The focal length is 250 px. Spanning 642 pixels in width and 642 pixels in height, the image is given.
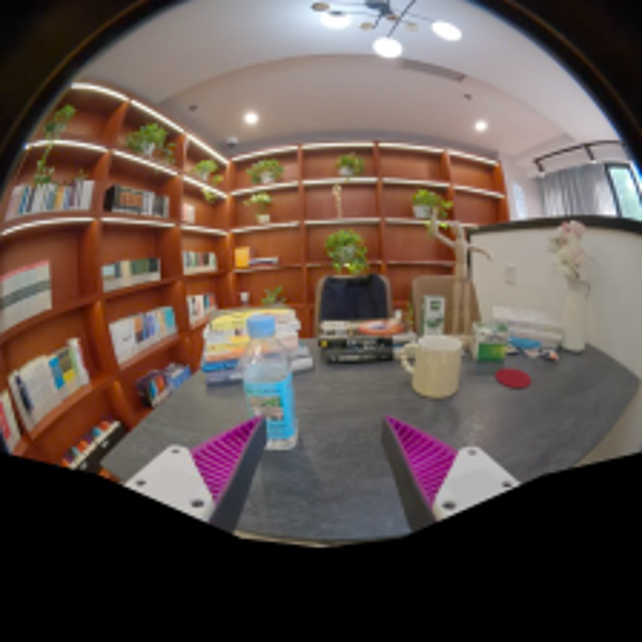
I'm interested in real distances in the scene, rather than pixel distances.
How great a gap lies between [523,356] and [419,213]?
206.6cm

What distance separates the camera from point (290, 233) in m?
2.51

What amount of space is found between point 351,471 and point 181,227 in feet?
6.88

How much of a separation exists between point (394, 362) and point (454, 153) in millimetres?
2653

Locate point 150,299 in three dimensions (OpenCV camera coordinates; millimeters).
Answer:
(-1321, -154, 1585)

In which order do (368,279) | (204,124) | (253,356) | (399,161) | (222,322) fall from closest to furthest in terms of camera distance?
1. (253,356)
2. (222,322)
3. (368,279)
4. (204,124)
5. (399,161)

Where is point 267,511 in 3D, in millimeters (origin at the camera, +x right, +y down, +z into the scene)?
(-53, 186, 184)

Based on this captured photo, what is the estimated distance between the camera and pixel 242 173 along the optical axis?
2374mm

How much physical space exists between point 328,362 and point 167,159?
1.99m

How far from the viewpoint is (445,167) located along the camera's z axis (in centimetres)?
205.1

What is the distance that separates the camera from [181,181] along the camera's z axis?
4.988 feet

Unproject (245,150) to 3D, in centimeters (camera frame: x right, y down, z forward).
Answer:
(-85.7, -187.0, 220.0)

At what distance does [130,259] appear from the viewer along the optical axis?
135.7 centimetres

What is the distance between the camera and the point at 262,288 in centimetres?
267.3

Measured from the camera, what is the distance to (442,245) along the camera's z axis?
2.37 meters

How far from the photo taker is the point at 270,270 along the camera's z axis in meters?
2.62

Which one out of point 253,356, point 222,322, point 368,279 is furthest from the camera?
point 368,279

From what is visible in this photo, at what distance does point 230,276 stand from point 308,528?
2.67 metres

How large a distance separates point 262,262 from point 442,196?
2.08 meters

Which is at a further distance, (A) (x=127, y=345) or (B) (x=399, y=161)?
(B) (x=399, y=161)

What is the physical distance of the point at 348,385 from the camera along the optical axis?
1.469ft

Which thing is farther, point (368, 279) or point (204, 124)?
point (204, 124)

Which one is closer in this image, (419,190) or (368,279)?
(368,279)
